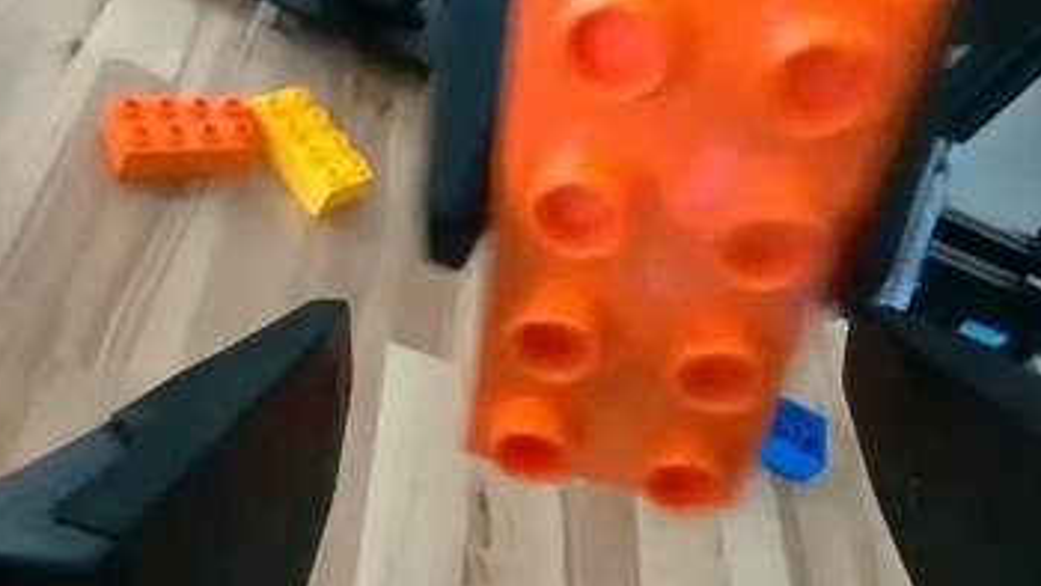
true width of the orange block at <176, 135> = 39mm
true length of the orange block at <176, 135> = 68mm
